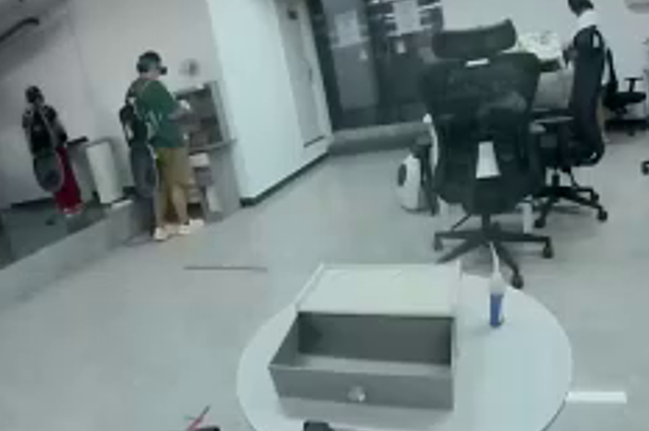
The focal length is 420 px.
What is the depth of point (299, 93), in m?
5.182
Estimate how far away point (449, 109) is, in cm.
173.2
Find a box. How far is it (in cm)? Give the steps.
Location: (369, 340)
Endpoints: (289, 331), (456, 338)
Size in pixels = sqrt((456 - 289)^2 + (338 - 331)^2) = 167 px
Physical size ≈ 25.0 cm
Depth = focal length * physical size / size in pixels = 420 * 25.0 / 167 = 62.9 cm
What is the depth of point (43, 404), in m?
1.684
